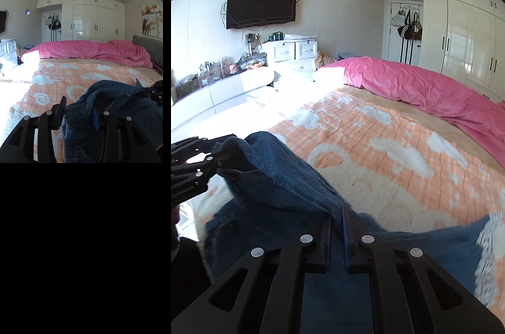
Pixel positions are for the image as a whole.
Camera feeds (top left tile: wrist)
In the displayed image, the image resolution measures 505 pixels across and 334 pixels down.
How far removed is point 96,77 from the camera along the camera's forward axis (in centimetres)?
45.7

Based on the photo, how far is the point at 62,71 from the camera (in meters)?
0.482

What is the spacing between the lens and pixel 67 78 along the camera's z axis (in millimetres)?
421

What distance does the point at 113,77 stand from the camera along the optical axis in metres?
0.457

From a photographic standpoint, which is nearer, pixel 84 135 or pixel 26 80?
pixel 84 135

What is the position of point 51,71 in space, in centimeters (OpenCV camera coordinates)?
(-19.3, -6.3, 47.2)

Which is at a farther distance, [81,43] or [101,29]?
[101,29]

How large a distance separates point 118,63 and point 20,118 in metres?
0.921

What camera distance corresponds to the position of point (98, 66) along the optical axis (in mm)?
558

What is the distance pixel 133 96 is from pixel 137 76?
48.5 centimetres

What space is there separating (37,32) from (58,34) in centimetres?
94.7

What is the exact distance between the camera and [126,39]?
2.312m

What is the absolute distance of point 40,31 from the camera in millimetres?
2355

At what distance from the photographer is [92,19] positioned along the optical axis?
1985mm

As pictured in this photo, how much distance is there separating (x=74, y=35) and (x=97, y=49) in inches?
77.32

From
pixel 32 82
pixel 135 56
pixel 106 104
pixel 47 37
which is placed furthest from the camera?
pixel 47 37

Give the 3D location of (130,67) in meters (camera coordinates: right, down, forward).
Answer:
(0.557, -0.150, 0.732)
